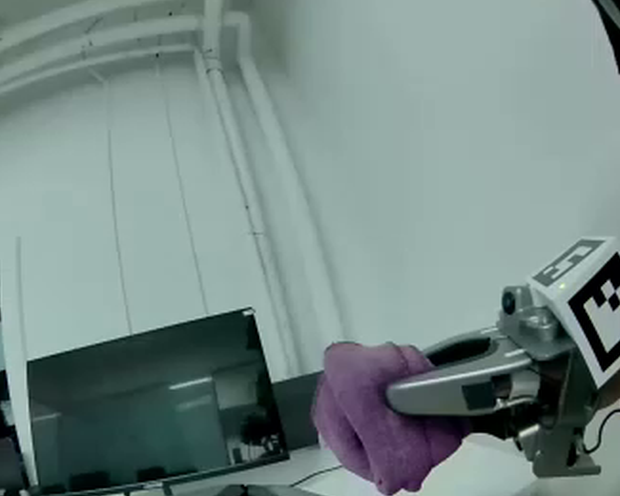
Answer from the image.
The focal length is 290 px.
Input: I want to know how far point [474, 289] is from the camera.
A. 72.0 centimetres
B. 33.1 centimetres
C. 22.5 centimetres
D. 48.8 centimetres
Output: A
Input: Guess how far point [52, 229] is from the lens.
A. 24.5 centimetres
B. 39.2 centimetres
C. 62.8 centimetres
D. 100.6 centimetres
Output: D
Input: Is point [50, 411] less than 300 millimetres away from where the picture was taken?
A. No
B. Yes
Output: A
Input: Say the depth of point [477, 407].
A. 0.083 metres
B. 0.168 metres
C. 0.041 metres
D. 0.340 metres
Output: B
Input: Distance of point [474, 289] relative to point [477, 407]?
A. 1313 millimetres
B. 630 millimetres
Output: B
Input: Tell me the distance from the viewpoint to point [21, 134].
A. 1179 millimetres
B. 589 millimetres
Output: A
